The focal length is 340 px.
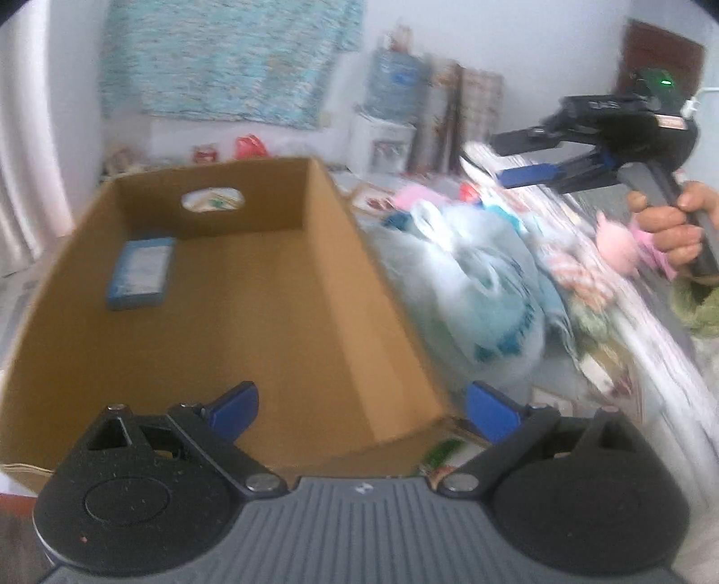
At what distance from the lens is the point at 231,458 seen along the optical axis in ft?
0.224

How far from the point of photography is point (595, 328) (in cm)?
37.0

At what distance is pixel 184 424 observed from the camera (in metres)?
0.081

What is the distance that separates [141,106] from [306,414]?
1.831 m

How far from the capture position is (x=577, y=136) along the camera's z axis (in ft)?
0.676

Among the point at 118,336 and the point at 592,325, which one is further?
the point at 592,325

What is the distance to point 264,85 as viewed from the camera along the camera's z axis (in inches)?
55.57

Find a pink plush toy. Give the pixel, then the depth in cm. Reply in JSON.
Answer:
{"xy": [617, 245], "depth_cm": 44.2}

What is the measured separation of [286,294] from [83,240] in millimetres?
245

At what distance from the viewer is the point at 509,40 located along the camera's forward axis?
1425 millimetres

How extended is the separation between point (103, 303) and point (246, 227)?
8.52 inches

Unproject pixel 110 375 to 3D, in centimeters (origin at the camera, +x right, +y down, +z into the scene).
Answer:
(-25.3, 6.8, 26.0)

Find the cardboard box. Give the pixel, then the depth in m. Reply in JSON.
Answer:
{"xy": [342, 252], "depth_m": 0.331}

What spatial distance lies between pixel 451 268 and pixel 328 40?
1728mm

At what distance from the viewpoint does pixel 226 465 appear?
0.214 ft

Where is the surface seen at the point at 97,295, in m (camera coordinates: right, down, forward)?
(-0.290, -0.014, 0.280)

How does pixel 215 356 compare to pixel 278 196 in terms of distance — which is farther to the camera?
pixel 278 196

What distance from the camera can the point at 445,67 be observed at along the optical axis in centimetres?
144.1

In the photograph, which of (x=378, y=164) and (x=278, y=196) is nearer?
(x=278, y=196)

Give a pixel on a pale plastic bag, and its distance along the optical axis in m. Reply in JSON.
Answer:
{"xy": [485, 288], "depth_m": 0.293}
